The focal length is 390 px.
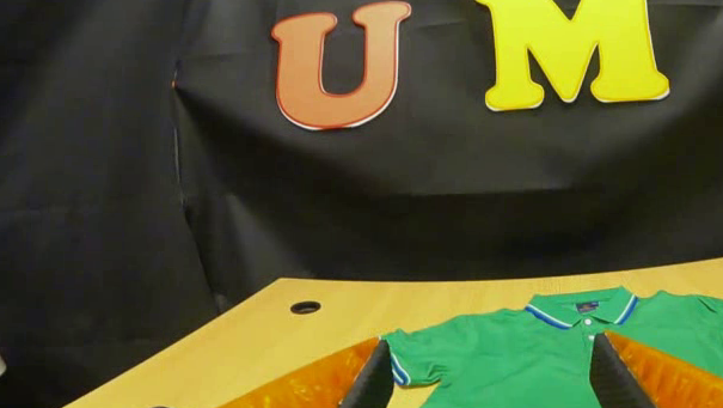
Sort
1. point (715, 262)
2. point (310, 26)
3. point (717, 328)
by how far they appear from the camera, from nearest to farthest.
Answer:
point (717, 328), point (715, 262), point (310, 26)

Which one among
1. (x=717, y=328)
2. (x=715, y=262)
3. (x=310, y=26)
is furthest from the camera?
(x=310, y=26)

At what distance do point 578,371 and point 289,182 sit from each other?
2.154 feet

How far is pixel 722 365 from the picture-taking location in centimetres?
21.9

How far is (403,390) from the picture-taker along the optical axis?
0.372 meters

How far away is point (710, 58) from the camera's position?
0.377 m

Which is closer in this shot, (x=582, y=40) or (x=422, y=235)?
(x=582, y=40)

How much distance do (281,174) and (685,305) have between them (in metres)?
0.770

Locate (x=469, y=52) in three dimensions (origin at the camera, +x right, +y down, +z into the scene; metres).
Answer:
(0.167, -0.294, 0.586)

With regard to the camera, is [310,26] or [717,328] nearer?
[717,328]

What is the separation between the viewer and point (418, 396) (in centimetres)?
35.4

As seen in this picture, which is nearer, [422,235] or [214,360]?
[214,360]

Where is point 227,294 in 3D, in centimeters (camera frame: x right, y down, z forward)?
(-36.1, 25.5, 93.2)

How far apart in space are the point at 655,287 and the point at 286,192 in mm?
722

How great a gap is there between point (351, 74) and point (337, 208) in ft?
0.961

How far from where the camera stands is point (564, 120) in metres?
0.531

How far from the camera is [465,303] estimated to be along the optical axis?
558 millimetres

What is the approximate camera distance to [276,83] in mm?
766

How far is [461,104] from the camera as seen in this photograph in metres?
0.609

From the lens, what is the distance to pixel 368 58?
2.208 feet

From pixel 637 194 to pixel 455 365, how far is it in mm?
428

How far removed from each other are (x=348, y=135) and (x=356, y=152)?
0.040 metres

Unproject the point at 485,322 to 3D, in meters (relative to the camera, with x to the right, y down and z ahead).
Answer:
(0.156, 0.182, 0.471)
